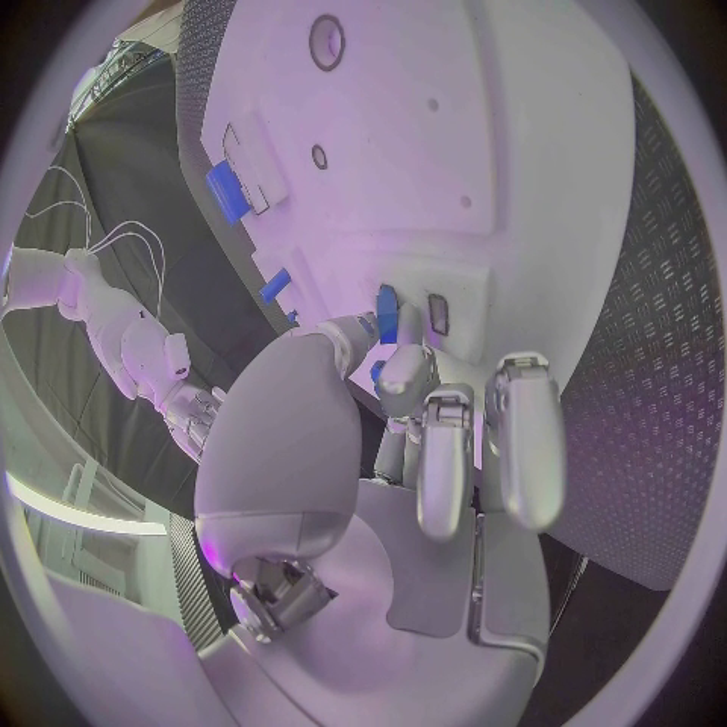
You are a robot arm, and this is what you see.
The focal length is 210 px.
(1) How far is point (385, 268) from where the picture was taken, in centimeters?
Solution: 11.8 centimeters
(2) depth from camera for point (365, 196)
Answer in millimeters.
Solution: 91 millimeters
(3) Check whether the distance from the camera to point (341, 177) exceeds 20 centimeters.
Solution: no
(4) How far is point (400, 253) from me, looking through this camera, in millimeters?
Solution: 108 millimeters
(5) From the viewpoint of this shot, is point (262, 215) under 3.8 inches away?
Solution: no
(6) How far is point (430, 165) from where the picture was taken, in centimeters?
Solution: 6.1 centimeters
